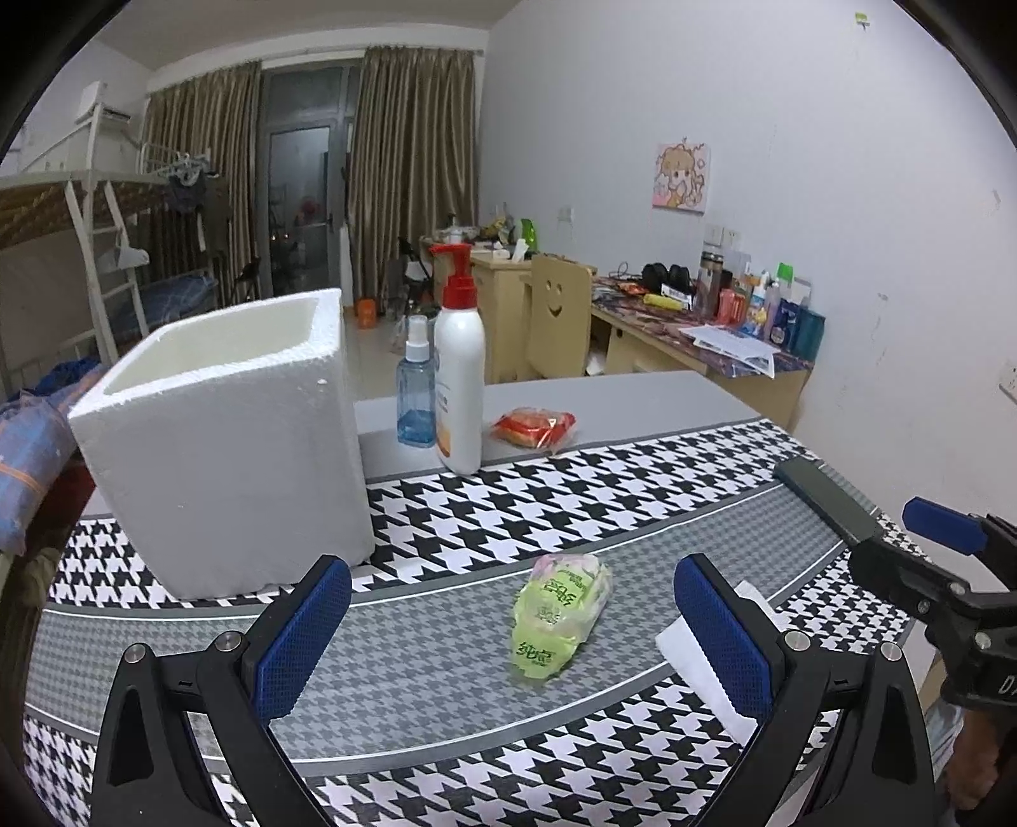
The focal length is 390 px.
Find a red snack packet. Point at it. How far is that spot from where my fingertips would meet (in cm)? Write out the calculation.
Where the fingertips would meet: at (510, 544), depth ≈ 13.1 cm
Red snack packet: at (533, 427), depth ≈ 39.3 cm
Ahead = object depth - fingertip depth = 39.3 - 13.1 = 26.2 cm
Right of the fingertips ≈ 2.2 cm
Down from the fingertips ≈ -5.0 cm
Total distance = sqrt(ahead^2 + right^2 + down^2) = sqrt(26.2^2 + 2.2^2 + (-5.0)^2) = 26.8 cm
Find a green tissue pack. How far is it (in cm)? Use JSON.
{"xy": [560, 612], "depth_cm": 19.7}
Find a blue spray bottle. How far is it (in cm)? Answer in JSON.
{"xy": [417, 397], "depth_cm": 36.4}
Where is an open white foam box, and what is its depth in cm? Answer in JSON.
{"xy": [222, 439], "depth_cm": 15.8}
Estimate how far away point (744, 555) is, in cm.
28.4
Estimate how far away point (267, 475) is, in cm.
18.0
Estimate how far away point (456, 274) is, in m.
0.284
